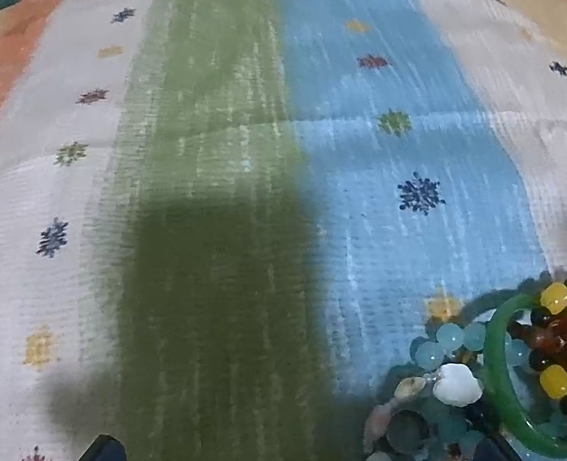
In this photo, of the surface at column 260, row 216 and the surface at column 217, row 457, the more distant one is the surface at column 260, row 216.
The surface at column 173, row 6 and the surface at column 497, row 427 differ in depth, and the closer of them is the surface at column 497, row 427.
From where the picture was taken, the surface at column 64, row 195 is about twenty-two centimetres away.
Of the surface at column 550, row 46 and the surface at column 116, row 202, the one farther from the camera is the surface at column 550, row 46.
